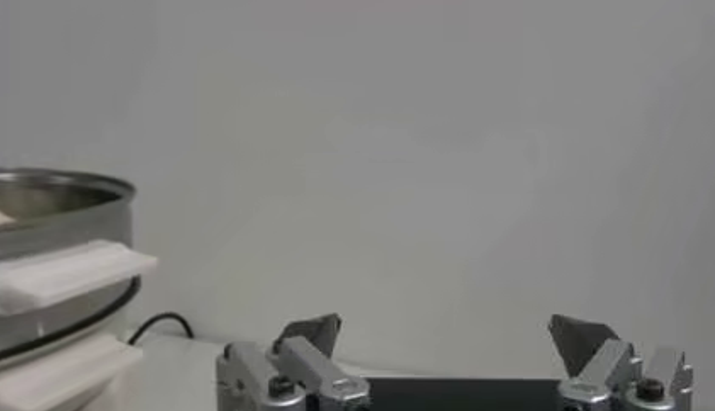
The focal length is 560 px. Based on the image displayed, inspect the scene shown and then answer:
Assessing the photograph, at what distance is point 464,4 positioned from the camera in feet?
1.80

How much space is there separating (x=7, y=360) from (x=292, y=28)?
16.80 inches

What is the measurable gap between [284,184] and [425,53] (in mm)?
216

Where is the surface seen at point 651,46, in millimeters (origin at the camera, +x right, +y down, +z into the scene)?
(277, -149, 491)

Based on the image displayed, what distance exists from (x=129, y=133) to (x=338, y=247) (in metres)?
0.30

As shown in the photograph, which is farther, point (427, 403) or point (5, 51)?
point (5, 51)

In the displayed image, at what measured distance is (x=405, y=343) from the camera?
2.049 ft

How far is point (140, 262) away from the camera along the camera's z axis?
351mm

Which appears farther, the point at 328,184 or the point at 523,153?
the point at 328,184

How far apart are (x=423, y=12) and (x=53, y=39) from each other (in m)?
0.47

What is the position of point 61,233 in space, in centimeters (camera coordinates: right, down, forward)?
(-16.7, 1.6, 33.7)

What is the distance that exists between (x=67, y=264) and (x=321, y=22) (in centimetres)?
38.5

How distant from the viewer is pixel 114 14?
68.9 cm

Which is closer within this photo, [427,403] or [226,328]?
[427,403]

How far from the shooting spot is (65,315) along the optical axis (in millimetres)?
344

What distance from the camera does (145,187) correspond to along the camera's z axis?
2.329 ft

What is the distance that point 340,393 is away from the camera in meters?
0.15

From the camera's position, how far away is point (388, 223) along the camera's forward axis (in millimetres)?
610

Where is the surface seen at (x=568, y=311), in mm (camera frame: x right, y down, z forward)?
(219, 110, 557)

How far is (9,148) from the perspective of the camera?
0.77 meters

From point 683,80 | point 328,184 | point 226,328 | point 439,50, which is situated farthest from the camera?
point 226,328

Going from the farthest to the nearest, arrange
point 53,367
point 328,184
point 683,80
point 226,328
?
point 226,328 > point 328,184 > point 683,80 > point 53,367

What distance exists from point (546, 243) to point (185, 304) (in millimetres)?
443
